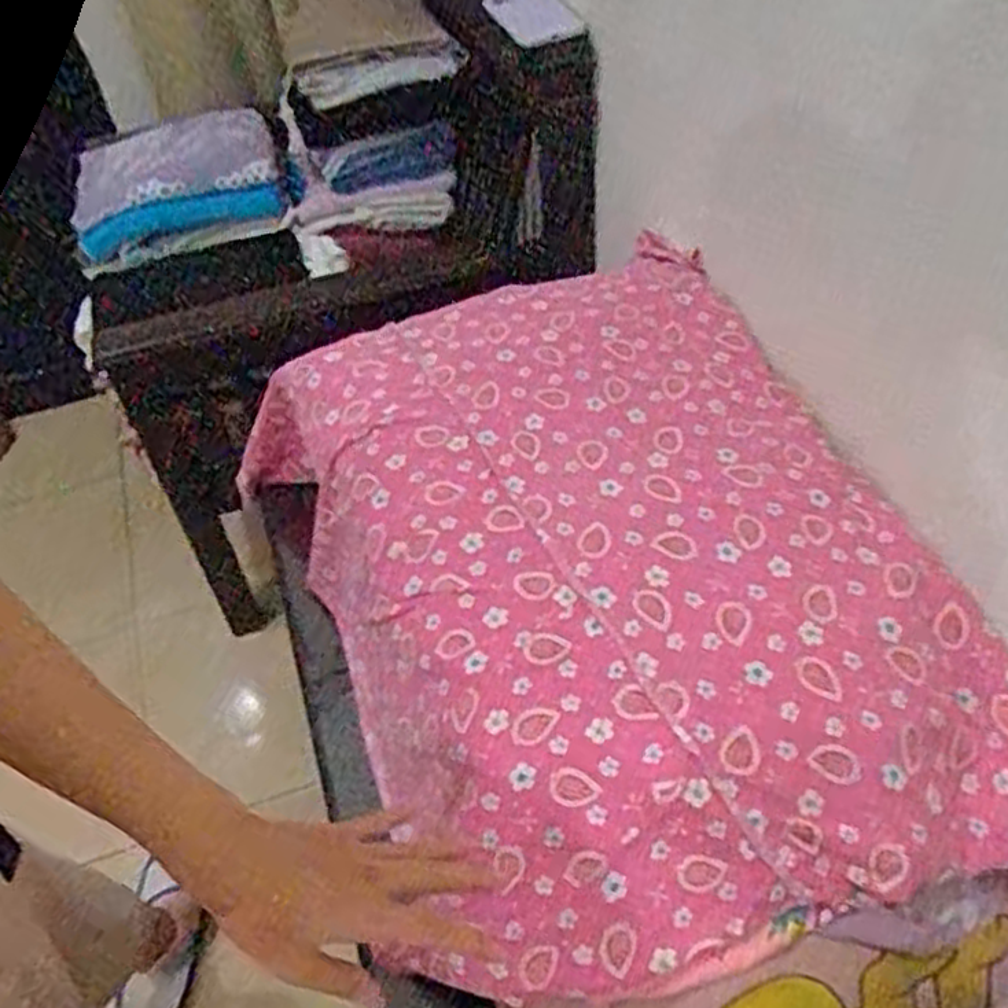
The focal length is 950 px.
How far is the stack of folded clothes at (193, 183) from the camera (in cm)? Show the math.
Endpoints: (71, 224), (280, 160)
True size ≈ 35.2 cm
Apparent size = √((280 - 71)² + (224 - 160)²) = 219 px
Depth = focal length × true size / apparent size = 950 × 35.2 / 219 = 152.7 cm
